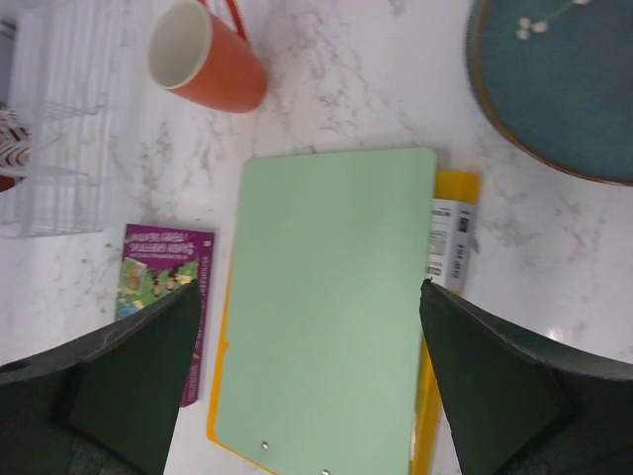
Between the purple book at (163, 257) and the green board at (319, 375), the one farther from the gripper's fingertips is the purple book.
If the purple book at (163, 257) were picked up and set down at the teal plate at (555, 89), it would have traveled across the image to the right.
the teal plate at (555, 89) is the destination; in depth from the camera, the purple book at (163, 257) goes closer
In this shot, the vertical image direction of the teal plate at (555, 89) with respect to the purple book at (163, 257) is up.
